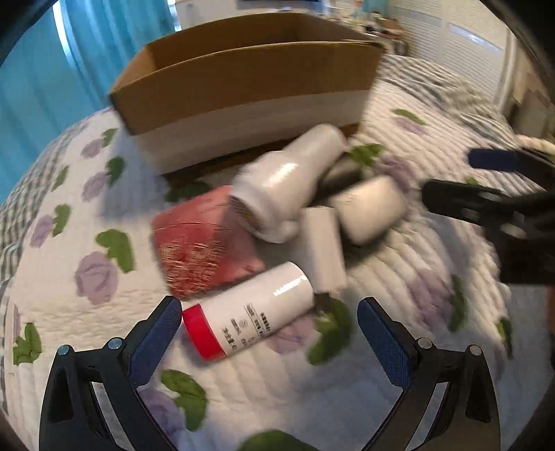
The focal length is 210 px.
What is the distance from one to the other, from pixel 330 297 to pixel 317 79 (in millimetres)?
152

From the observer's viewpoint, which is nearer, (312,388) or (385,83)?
(312,388)

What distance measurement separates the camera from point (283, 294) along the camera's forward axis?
0.380 ft

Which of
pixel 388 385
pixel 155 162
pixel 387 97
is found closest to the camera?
pixel 388 385

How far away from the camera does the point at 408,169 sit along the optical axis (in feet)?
0.541

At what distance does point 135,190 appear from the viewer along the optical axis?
0.172 metres

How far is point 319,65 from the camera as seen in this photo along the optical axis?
108 millimetres

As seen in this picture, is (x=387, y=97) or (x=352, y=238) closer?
(x=352, y=238)

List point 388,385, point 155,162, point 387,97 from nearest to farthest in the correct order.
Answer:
1. point 388,385
2. point 155,162
3. point 387,97

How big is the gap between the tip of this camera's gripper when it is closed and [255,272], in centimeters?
1.6

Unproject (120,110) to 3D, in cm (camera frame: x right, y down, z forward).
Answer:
(-9.6, -8.1, 9.4)

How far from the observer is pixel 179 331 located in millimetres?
120

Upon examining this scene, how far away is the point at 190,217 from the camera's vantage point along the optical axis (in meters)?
0.143

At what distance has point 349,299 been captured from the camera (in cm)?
13.1

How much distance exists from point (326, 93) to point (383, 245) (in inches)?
4.90

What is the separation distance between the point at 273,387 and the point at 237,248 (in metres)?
0.094

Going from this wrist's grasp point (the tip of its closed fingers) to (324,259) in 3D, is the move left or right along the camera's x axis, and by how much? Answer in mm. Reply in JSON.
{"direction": "right", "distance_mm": 33}

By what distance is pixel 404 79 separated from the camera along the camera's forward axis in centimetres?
25.0

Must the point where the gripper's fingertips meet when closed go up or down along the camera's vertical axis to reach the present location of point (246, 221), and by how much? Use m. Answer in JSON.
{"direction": "up", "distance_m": 0.044}

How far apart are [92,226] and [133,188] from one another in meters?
0.055

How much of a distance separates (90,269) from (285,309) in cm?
15.2

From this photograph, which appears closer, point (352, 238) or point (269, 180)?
point (269, 180)

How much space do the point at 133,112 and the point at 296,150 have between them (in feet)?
0.368

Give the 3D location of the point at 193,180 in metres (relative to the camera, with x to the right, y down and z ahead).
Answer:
(-0.068, -0.050, 0.178)

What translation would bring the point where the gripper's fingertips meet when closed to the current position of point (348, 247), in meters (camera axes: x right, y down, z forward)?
(0.056, -0.027, 0.011)

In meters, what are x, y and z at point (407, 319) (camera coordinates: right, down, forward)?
(0.097, 0.058, 0.119)

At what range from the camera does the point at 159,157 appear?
13.9 centimetres
